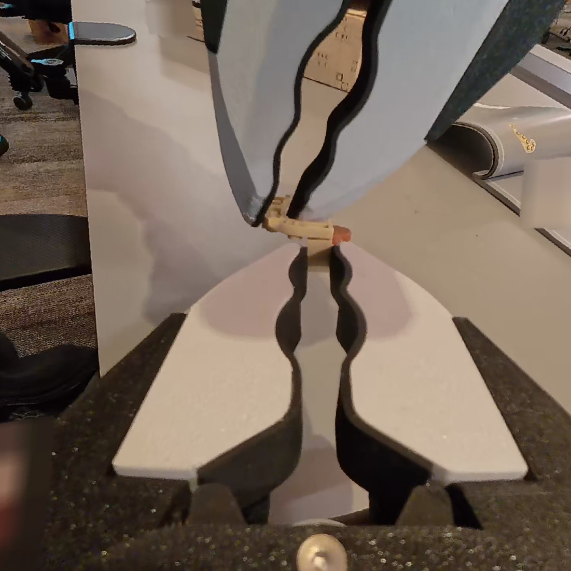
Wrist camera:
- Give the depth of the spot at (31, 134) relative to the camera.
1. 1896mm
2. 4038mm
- 1
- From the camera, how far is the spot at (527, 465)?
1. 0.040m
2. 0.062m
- 2
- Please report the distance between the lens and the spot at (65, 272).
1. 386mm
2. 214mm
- 1
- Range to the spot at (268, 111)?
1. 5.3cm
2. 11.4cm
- 2
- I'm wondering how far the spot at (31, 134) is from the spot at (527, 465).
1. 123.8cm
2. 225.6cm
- 2
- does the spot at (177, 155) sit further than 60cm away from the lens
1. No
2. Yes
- 1
